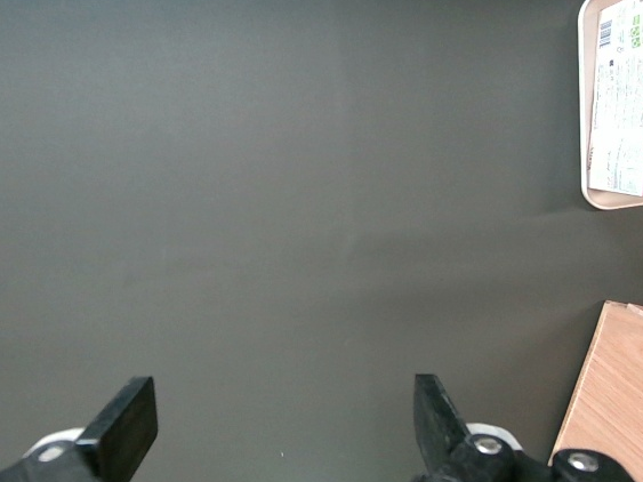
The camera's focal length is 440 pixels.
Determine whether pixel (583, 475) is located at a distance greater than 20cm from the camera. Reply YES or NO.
NO.
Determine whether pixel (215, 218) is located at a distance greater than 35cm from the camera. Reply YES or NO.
YES.
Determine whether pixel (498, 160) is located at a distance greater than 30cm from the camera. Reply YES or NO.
YES.
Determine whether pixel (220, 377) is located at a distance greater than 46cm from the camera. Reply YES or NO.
YES.
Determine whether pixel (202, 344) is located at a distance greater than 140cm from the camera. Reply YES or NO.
NO.
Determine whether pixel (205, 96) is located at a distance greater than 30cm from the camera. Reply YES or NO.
YES.
